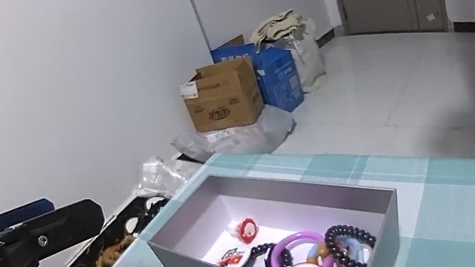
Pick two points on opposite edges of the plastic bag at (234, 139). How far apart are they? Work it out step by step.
Real span ≈ 45.8 cm
Endpoints: (186, 155), (294, 120)
Span in pixels = √((294 - 186)² + (155 - 120)²) = 114 px
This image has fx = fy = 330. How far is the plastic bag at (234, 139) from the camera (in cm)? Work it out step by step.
Depth = focal length · real span / span in pixels = 330 · 45.8 / 114 = 132.6 cm
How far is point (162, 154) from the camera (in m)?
1.26
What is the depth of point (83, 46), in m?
0.90
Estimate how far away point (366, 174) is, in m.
0.36
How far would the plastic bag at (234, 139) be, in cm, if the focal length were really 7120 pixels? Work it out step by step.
Depth = focal length · real span / span in pixels = 7120 · 45.8 / 114 = 2860.5 cm
